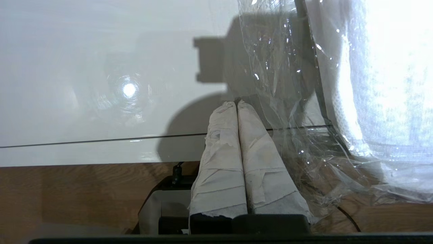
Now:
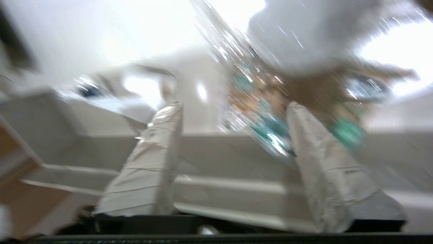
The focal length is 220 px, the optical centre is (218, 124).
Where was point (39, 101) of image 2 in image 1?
out of view
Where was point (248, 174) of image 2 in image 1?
out of view
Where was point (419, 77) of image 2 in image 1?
out of view
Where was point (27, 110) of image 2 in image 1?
out of view
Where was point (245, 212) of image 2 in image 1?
out of view
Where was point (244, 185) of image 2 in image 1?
out of view
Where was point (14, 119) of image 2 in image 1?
out of view
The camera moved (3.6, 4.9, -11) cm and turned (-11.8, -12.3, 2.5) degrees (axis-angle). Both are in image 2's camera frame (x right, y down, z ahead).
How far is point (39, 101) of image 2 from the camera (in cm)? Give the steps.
Match in image 1: out of view, so can't triangulate
Estimated depth ≈ 71.1 cm
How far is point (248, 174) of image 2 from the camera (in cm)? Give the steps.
Match in image 1: out of view, so can't triangulate
Estimated depth ≈ 42.9 cm
